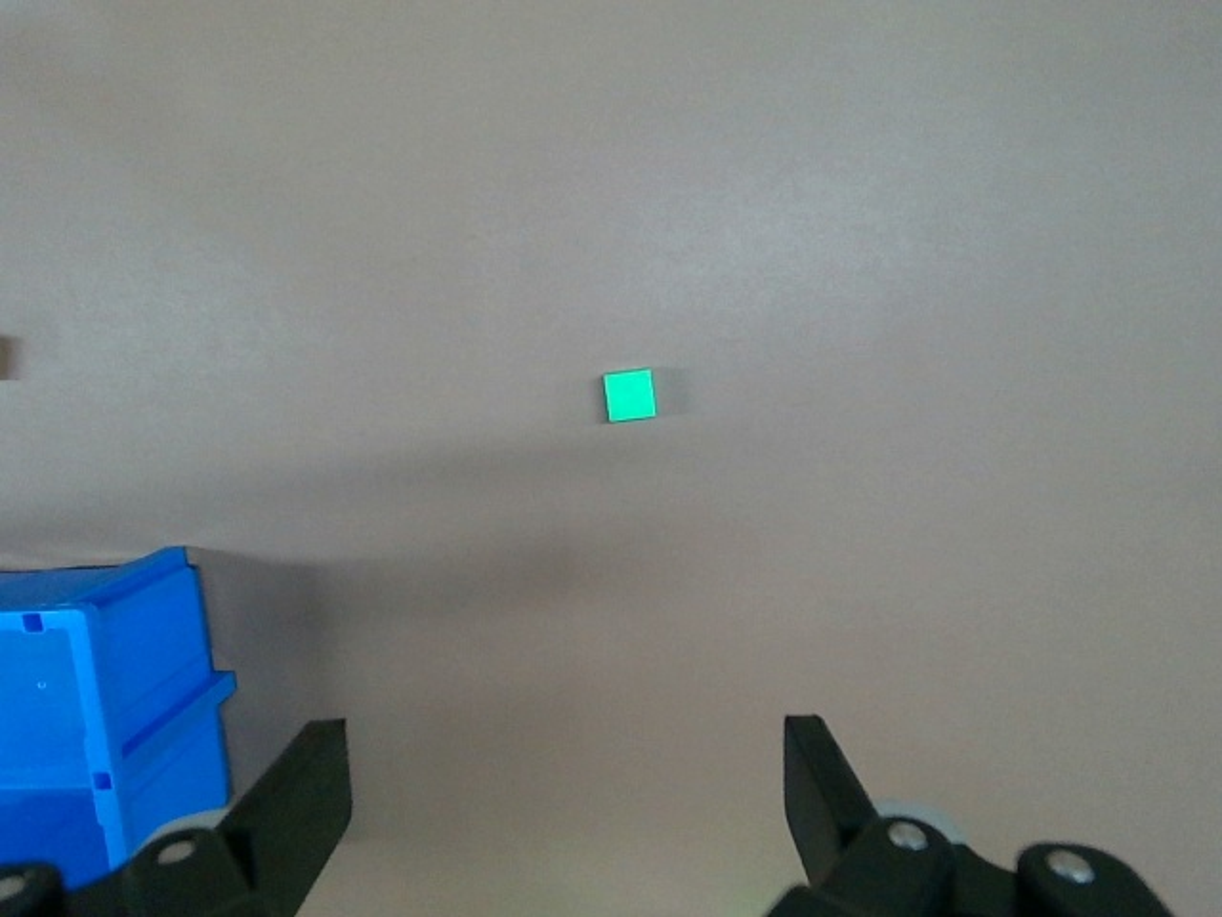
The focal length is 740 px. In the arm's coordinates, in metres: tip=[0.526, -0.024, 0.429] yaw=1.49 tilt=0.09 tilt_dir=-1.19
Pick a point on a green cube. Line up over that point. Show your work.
Green cube: pixel (631, 390)
Going straight down, the gripper lands at: (642, 451)
Error right in the image ≈ -0.007 m
Error up in the image ≈ 0.050 m
Image right, in the arm's axes = (cos(yaw), sin(yaw)) = (cos(1.49), sin(1.49)) = (0.081, 0.997)
Image up, in the arm's axes = (-sin(yaw), cos(yaw)) = (-0.997, 0.081)
Move = error right * image right + error up * image up = -0.007 * (0.081, 0.997) + 0.050 * (-0.997, 0.081) = (-0.050, -0.003) m
New position = tip + move = (0.526, -0.024) + (-0.050, -0.003) = (0.476, -0.027) m
Length of the move = sqrt((-0.050)^2 + (-0.003)^2) = 0.050 m
Lined up to begin with (within 0.02 m)? 0.050 >= 0.02, so no
